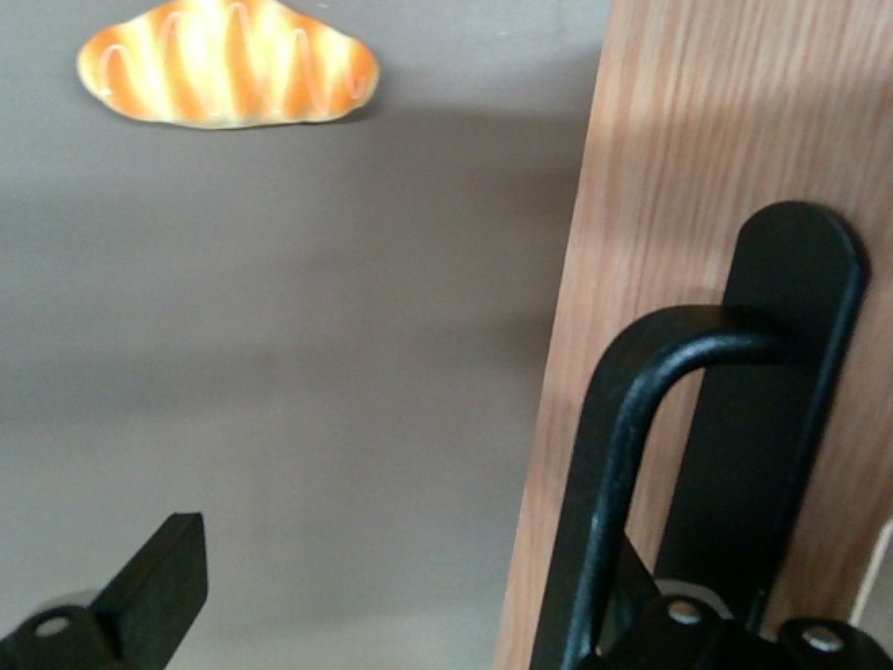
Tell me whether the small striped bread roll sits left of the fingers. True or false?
true
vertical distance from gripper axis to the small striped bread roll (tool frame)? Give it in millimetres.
A correction of 134 mm up.
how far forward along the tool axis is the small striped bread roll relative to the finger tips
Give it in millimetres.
143 mm in the pointing direction.
